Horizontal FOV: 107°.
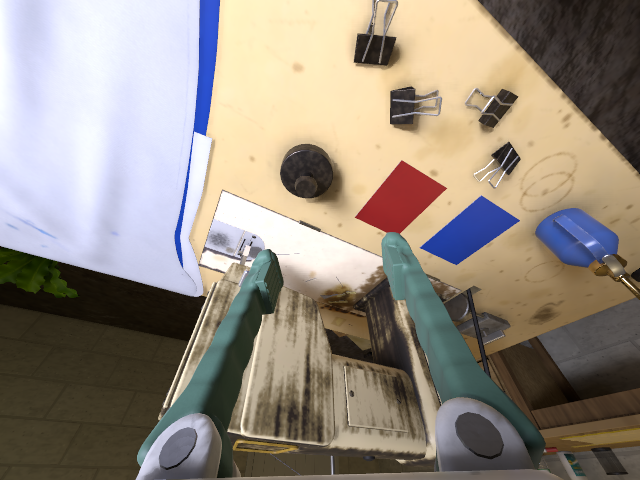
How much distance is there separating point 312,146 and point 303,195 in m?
0.058

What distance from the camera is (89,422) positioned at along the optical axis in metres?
1.692

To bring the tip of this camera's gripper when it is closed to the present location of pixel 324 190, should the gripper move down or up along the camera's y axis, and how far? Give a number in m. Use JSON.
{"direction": "up", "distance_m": 0.078}

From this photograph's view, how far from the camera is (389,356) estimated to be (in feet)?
1.243

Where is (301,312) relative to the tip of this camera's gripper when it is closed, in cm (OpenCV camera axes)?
(-3.2, 7.9, 13.6)

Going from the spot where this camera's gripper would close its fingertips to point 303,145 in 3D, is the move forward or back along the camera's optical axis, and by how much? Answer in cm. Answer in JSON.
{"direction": "forward", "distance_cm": 9.5}

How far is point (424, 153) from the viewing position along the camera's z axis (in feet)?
0.927

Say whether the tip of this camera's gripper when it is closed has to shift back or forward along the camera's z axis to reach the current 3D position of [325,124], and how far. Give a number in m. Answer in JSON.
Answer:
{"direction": "forward", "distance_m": 0.084}

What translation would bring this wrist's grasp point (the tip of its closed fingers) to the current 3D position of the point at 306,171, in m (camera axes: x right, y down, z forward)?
(-0.023, -0.096, 0.099)

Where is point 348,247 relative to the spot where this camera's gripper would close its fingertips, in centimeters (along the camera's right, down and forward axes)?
(3.9, -0.4, 21.3)

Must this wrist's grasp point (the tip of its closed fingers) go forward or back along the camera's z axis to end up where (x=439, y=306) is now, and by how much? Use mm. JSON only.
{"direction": "back", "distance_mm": 77}

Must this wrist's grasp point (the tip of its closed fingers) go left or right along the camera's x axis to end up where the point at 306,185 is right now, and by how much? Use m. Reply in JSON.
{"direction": "left", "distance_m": 0.022}

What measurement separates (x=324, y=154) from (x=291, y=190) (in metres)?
0.060

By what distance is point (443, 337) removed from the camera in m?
0.085

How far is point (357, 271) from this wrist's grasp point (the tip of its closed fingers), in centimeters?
26.6

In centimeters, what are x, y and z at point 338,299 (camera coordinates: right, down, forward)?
(3.9, 12.4, 49.3)

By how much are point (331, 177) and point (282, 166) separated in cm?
5.9

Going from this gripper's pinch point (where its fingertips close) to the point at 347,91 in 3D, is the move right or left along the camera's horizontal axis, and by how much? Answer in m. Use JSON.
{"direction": "right", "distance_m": 0.020}

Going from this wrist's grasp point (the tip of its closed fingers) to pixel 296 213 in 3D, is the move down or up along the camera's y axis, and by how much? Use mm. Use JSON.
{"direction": "up", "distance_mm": 55}

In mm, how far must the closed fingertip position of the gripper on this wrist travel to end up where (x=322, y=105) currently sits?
173
